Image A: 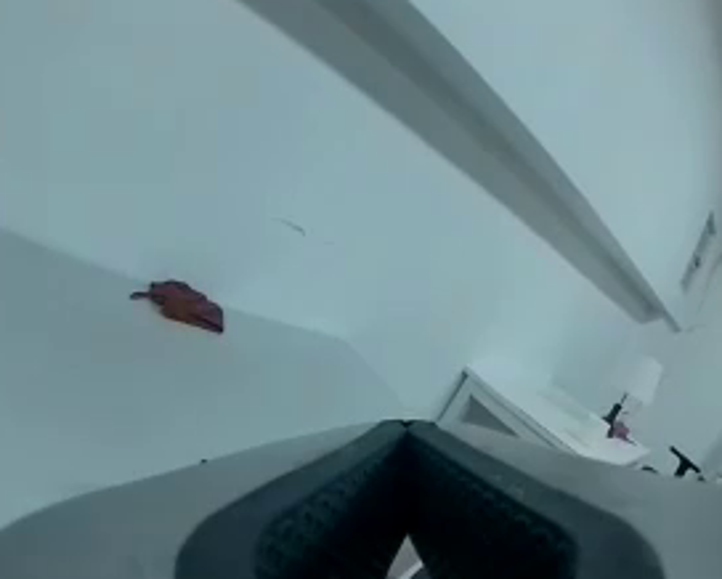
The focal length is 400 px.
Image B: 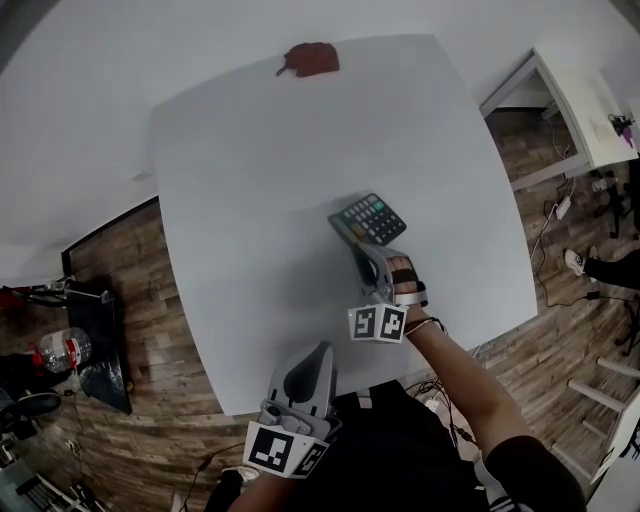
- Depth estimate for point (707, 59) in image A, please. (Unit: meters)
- approximately 1.2 m
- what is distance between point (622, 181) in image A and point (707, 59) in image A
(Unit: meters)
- approximately 1.0 m
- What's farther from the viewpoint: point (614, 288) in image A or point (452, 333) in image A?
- point (614, 288) in image A
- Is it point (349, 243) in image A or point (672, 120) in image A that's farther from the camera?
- point (672, 120) in image A
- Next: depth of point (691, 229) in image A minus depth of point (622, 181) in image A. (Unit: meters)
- approximately 0.6 m
